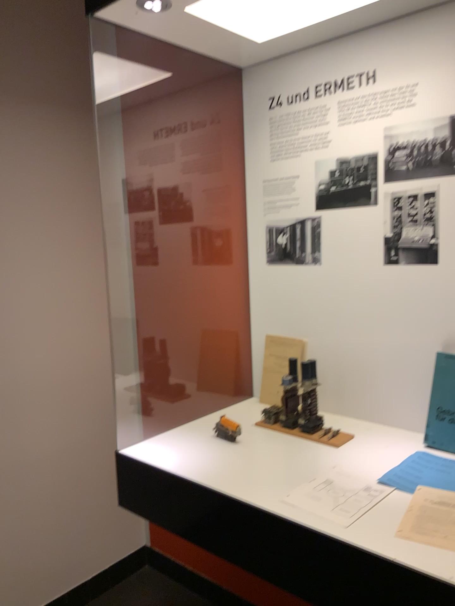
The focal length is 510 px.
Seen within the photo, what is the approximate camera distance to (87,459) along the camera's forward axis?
2.07 meters

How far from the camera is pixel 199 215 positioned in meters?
1.87

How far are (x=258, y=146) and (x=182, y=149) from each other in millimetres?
374

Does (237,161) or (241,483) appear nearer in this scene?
(241,483)

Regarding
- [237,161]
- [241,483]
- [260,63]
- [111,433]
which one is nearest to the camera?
[241,483]

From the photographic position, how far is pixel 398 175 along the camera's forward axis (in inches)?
52.4

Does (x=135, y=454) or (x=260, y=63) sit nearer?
(x=135, y=454)

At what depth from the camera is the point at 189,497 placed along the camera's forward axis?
1.14 metres

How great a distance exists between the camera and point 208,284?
6.19ft

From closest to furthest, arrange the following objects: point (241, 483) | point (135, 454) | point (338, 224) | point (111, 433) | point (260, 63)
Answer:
point (241, 483) < point (135, 454) < point (338, 224) < point (260, 63) < point (111, 433)

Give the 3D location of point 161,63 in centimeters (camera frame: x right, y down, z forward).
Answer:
(-25, -88, 192)

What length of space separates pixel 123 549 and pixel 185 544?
11.5 inches

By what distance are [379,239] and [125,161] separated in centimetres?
116

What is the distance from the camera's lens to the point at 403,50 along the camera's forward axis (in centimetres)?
129

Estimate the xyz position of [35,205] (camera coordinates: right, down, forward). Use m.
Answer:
(-0.69, -0.33, 1.85)

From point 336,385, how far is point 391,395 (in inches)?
6.7

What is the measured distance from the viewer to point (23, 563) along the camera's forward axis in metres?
1.88

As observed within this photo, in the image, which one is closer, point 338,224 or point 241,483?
point 241,483

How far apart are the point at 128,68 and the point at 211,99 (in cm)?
49

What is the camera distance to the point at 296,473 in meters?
1.15

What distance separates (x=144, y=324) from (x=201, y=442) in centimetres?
87

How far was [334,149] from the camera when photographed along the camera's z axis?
1448mm

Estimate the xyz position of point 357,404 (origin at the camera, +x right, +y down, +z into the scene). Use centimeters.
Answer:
(38, 32, 148)
